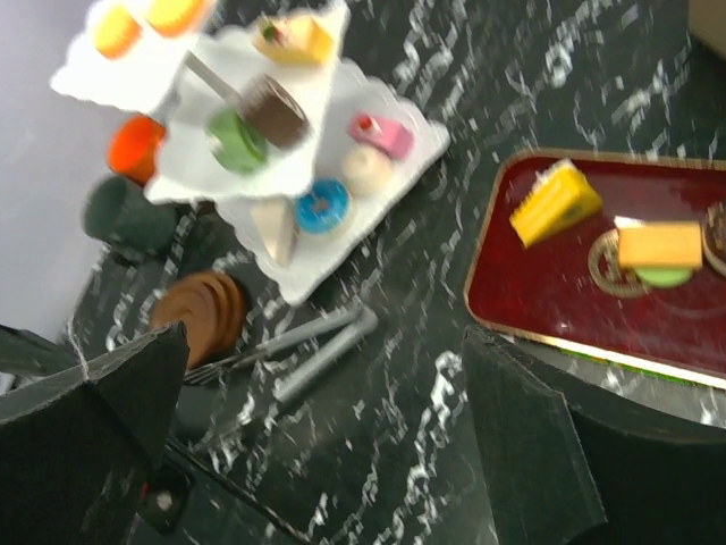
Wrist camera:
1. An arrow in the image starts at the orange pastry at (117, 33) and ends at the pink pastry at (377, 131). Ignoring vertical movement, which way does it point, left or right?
Right.
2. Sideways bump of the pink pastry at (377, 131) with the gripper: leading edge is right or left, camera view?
Right.
